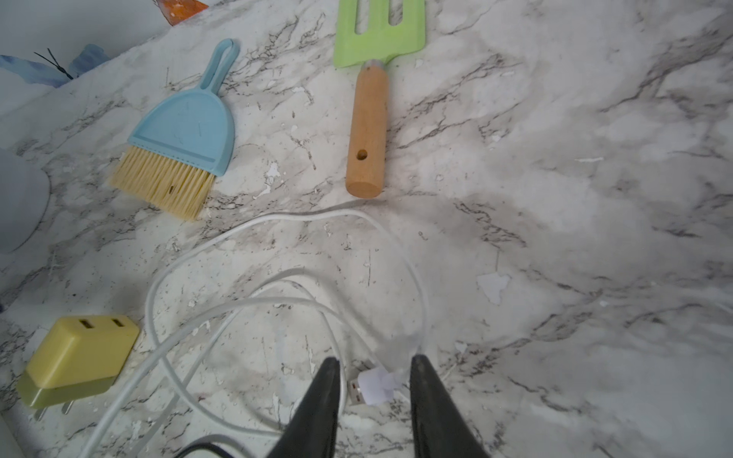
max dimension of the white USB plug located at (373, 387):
2.7 cm
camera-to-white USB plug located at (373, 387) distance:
13.3 cm
